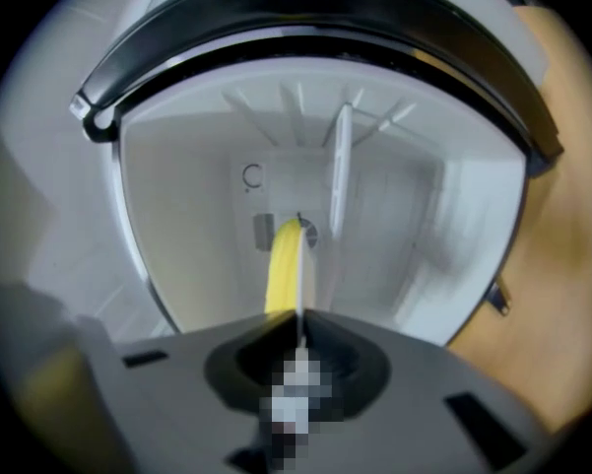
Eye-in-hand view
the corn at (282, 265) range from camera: 140mm.
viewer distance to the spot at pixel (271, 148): 238mm.
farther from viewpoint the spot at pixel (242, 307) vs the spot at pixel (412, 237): The spot at pixel (242, 307).
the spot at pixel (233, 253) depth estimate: 302mm.
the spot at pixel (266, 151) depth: 248mm.
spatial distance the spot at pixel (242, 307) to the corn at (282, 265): 253mm.
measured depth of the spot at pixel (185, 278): 168mm.
